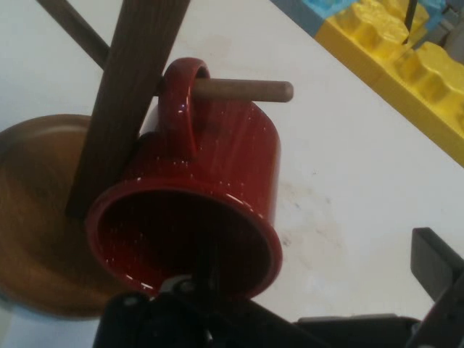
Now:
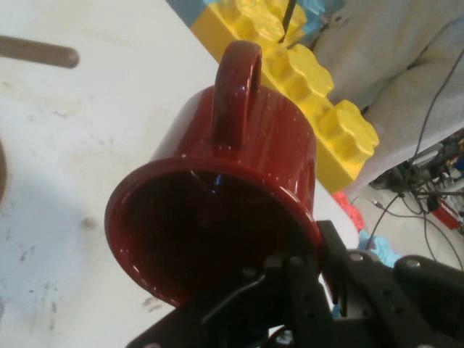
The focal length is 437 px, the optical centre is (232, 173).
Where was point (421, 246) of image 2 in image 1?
out of view
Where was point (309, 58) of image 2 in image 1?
[442, 55]
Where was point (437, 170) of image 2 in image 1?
out of view
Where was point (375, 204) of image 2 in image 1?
out of view
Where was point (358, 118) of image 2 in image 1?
out of view
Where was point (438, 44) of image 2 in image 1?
out of view
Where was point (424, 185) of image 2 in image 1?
out of view
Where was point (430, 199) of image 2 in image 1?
out of view
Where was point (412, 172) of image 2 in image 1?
out of view
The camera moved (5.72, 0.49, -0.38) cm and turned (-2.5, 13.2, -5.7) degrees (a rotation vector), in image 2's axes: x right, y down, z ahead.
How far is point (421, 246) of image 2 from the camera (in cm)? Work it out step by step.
In image 1: out of view, so can't triangulate
Depth by eye ≈ 231.2 cm
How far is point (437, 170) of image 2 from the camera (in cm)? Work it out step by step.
In image 1: out of view, so can't triangulate
Depth by eye ≈ 253.0 cm
